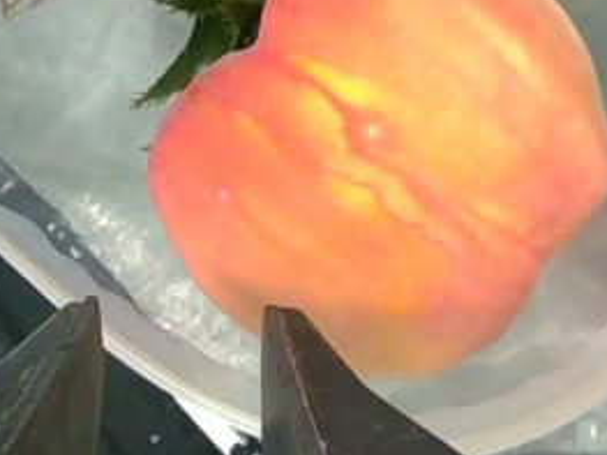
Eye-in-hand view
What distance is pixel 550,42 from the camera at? 16.0 cm.
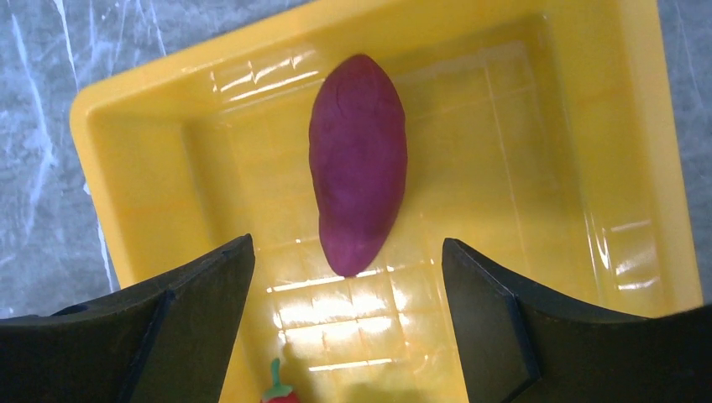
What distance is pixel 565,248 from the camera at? 19.2 cm.
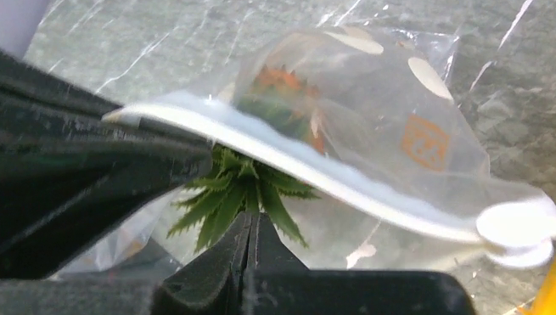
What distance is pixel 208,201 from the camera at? 19.2 cm.
